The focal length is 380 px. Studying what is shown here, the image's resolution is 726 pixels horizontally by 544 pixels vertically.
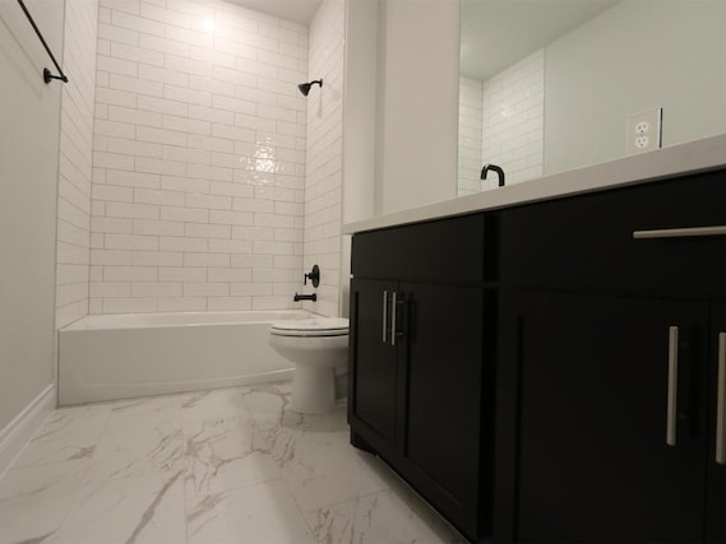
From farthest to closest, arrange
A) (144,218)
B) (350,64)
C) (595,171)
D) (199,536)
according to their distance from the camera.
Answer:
(144,218) > (350,64) > (199,536) > (595,171)

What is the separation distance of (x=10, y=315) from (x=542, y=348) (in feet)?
5.63

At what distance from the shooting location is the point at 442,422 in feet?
3.26

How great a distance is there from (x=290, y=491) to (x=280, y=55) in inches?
120

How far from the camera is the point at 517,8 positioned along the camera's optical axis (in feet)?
8.09

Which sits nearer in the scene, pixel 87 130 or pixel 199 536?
pixel 199 536

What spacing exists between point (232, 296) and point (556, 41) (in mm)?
3005

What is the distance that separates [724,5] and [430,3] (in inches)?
56.5

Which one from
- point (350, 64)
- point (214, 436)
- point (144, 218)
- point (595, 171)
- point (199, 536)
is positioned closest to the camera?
point (595, 171)

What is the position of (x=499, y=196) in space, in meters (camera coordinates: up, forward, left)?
(0.17, 0.84, -0.31)

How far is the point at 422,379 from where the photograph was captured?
3.56 feet

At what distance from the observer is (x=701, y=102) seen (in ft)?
6.18

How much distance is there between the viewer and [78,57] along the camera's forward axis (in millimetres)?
2176

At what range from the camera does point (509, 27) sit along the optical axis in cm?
262

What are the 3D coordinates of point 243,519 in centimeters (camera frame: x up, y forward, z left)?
(-72, 110, 35)

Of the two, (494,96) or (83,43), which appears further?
(494,96)

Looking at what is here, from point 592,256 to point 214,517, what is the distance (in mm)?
1201

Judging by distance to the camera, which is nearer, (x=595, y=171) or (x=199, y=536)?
(x=595, y=171)

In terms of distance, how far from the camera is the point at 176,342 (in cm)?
222

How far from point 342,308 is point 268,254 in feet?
3.30

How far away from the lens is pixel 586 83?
2.49 metres

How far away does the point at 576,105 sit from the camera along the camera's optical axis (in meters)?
2.53

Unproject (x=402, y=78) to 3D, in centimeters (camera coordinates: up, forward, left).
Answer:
(115, 223, -24)
